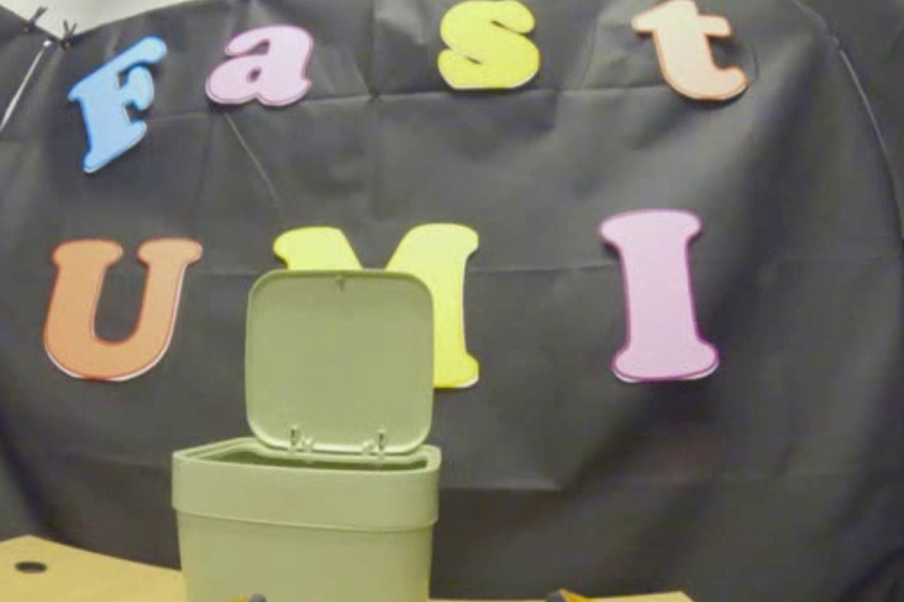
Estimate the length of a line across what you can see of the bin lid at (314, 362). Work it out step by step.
True size ≈ 19.2 cm
Opposite edges: (247, 362), (433, 362)
Size in the image = 433 − 247 = 186 px
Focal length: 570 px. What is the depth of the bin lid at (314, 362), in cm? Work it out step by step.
Distance = focal length × true size ÷ size in the image = 570 × 19.2 ÷ 186 = 58.8 cm
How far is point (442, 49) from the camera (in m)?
0.97
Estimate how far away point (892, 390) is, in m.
0.68
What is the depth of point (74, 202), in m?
0.98
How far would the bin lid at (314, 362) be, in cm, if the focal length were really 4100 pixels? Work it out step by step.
Distance = focal length × true size ÷ size in the image = 4100 × 19.2 ÷ 186 = 423.2 cm
